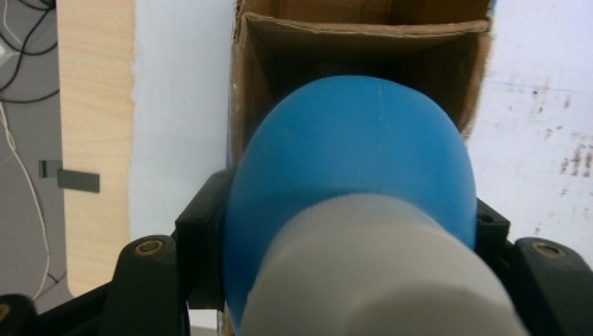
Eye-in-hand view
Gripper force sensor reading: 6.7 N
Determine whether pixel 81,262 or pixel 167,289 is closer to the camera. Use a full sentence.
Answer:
Of pixel 81,262 and pixel 167,289, the camera is closer to pixel 167,289.
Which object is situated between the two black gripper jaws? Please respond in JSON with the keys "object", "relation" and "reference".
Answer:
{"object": "rounded blue object with a pale cylindrical part", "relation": "between", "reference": "two black gripper jaws"}
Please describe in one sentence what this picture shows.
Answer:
A black gripper holds a rounded blue, bottle-like object with a pale cylindrical part over an open cardboard box, with a light wooden surface and some cables visible at the left.
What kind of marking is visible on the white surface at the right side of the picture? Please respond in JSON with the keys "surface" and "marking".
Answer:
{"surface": "white surface at the right", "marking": "scattered small dark brownish specks"}
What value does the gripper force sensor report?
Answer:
6.7 N
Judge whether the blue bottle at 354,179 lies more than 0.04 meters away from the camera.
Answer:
yes
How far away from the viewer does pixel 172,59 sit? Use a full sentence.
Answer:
From the viewpoint of this photo, pixel 172,59 is 0.276 meters away.
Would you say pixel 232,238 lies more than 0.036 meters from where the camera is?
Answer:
yes
